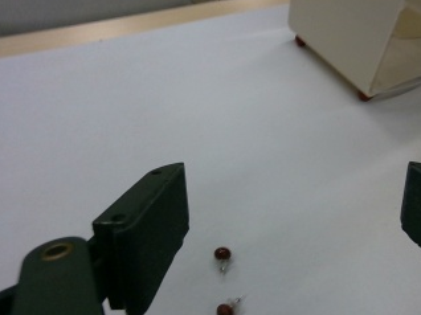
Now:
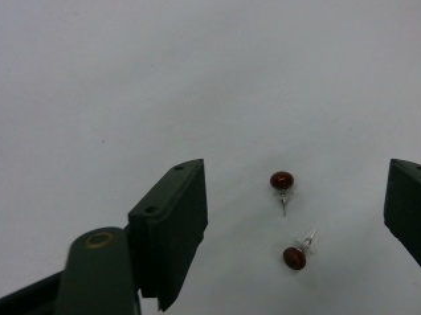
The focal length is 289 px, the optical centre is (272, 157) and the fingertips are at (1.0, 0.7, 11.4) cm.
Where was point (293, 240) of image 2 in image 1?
[226, 299]
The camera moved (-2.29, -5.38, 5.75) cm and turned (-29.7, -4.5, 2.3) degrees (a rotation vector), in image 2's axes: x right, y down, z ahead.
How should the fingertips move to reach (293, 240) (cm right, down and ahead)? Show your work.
In image 1: (226, 299)
Lens distortion: small
Corrected for the turn = (226, 299) rotated by (29.7, 4.5, -2.3) degrees = (255, 140)
Parallax in y = 140 - 240 = -100 px
Pixels from centre = 140 - 157 = -17 px
Depth = (focal length * move down - pixels from centre * move ahead) / parallax = (289 * (-5.38) - (-17) * 5.75) / (-100) = (-1554.82 - (-97.75)) / (-100) = -1457.07 / (-100) = 14.6 cm
Right of the camera = (x - centre x) * depth / focal length = (293 - 272) * 14.6 / 289 = 1.1 cm
Down from the camera = (y - centre y) * depth / focal length = (240 - 157) * 14.6 / 289 = 4.2 cm
Offset = (right, down, depth) - fingertips = (1.1, 4.2, 14.6) - (1.0, 0.7, 11.4) = (0.1, 3.5, 3.2) cm
Between the fingers? no
